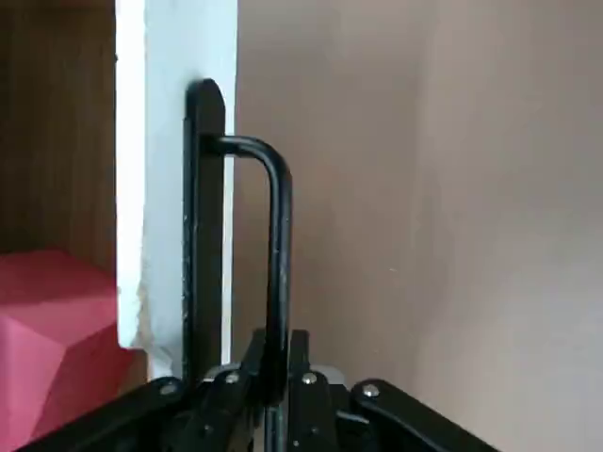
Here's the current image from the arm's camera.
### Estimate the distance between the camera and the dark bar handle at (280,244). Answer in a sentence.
The dark bar handle at (280,244) is at a depth of 125 mm.

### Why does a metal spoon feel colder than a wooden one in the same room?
Metal carries heat away from your hand faster than wood does.

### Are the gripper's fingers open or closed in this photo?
Closed, or nearly closed

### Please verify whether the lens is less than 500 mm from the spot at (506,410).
yes

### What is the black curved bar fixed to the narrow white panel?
A handle

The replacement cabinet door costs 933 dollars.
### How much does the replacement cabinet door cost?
The replacement cabinet door costs 933 dollars.

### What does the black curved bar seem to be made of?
It seems to be made of black-painted metal.

